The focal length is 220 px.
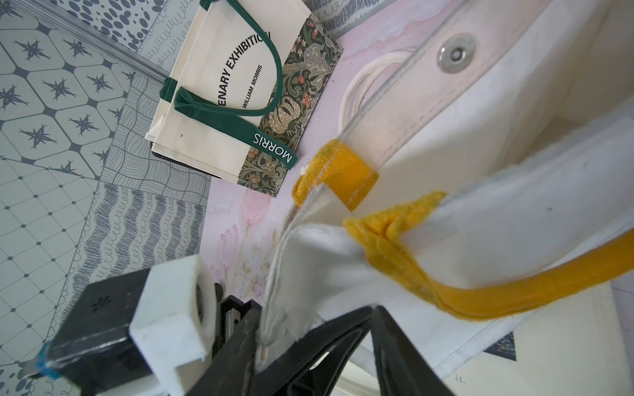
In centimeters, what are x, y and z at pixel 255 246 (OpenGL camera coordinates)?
(-13.6, -11.3, -51.3)

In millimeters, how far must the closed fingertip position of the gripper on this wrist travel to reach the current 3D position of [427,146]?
97

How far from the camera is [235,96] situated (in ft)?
1.328

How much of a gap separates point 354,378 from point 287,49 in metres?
0.518

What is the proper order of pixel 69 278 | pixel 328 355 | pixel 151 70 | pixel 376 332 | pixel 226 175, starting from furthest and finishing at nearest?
pixel 151 70 > pixel 69 278 > pixel 226 175 > pixel 328 355 > pixel 376 332

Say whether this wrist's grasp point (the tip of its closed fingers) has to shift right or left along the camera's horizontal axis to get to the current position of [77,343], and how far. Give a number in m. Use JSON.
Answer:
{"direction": "left", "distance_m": 0.077}

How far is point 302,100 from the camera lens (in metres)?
0.485

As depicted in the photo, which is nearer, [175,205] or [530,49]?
[530,49]

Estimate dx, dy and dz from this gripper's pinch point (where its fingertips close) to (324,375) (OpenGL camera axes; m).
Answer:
(0.006, -0.064, -0.055)

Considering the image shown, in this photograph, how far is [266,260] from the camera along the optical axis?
0.475 meters

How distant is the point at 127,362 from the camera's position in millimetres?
79

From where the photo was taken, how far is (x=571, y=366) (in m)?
0.192

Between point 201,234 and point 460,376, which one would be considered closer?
point 460,376

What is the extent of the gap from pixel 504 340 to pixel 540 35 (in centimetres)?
25.4

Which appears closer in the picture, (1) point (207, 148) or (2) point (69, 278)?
(1) point (207, 148)

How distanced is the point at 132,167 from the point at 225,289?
40.0cm

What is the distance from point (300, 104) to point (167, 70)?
0.486 metres

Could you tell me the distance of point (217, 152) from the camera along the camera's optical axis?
408mm

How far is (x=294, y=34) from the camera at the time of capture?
0.424 meters

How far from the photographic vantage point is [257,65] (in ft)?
1.359

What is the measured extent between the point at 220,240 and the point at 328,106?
431 mm

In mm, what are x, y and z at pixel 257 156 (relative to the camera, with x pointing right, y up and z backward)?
(-116, 72, -455)

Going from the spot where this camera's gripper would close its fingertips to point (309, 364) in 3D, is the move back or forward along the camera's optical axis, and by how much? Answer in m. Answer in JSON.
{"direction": "forward", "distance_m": 0.026}

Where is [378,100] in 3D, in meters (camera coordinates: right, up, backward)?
(0.032, 0.043, -0.110)

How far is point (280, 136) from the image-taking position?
0.480 meters

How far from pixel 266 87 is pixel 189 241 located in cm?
51.1

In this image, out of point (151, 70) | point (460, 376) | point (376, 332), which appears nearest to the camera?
point (376, 332)
